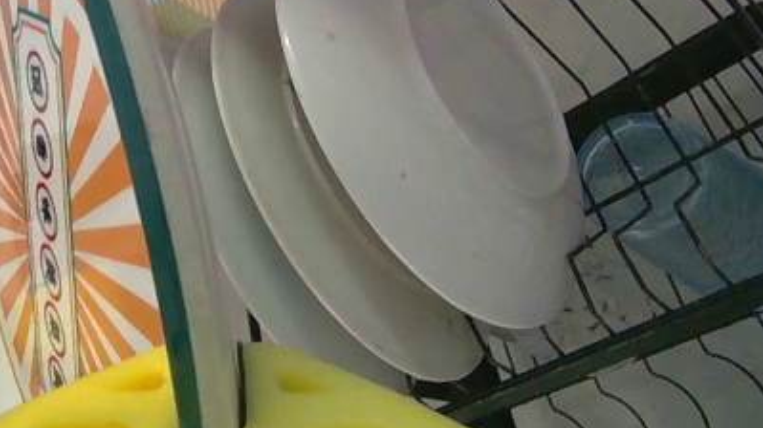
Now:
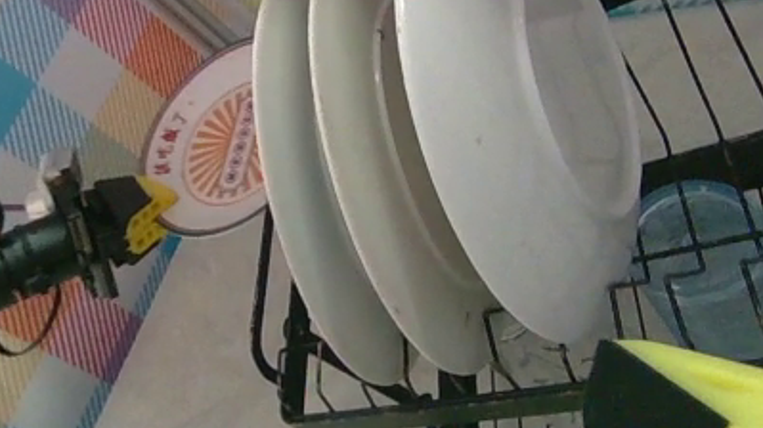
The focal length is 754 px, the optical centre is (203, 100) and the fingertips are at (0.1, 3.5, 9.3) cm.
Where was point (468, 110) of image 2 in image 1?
[384, 150]
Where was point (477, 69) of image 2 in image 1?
[382, 107]
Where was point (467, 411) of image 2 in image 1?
[488, 403]
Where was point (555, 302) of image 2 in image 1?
[520, 292]
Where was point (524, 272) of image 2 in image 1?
[482, 277]
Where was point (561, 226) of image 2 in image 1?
[506, 222]
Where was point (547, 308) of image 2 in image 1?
[516, 296]
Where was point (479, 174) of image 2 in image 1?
[412, 207]
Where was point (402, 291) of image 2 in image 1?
[378, 325]
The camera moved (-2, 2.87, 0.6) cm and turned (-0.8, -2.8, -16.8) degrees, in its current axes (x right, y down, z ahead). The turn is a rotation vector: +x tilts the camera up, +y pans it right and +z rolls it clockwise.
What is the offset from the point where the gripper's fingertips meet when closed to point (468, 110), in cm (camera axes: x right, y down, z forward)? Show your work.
Same point in image 1: (384, 150)
Lens distortion: small
Corrected for the turn = (384, 150) rotated by (0.8, 2.8, 16.8) degrees = (402, 196)
Disparity in y = 196 - 110 = 86 px
Pixels from centre = 196 - 100 = 96 px
Depth = (focal length * move down - pixels from centre * move ahead) / disparity = (754 * 2.87 - 96 * 0.6) / 86 = (2163.98 - 57.6) / 86 = 2106.38 / 86 = 24.5 cm
Right of the camera = (x - centre x) * depth / focal length = (468 - 203) * 24.5 / 754 = 8.6 cm
Down from the camera = (y - centre y) * depth / focal length = (110 - 100) * 24.5 / 754 = 0.3 cm
From the fingertips = (right, down, depth) - fingertips = (8.6, 0.3, 24.5) - (0.1, 3.5, 9.3) = (8.5, -3.2, 15.2) cm
Would the fingertips close on that exact spot? no
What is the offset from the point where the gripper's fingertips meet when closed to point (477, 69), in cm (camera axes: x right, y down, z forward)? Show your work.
Same point in image 1: (382, 107)
Lens distortion: small
Corrected for the turn = (382, 107) rotated by (0.8, 2.8, 16.8) degrees = (412, 154)
Disparity in y = 154 - 69 = 85 px
Pixels from centre = 154 - 100 = 54 px
Depth = (focal length * move down - pixels from centre * move ahead) / disparity = (754 * 2.87 - 54 * 0.6) / 85 = (2163.98 - 32.4) / 85 = 2131.58 / 85 = 25.1 cm
Right of the camera = (x - centre x) * depth / focal length = (477 - 203) * 25.1 / 754 = 9.1 cm
Down from the camera = (y - centre y) * depth / focal length = (69 - 100) * 25.1 / 754 = -1.0 cm
From the fingertips = (right, down, depth) - fingertips = (9.1, -1.0, 25.1) - (0.1, 3.5, 9.3) = (9.0, -4.5, 15.8) cm
Would the fingertips close on that exact spot? no
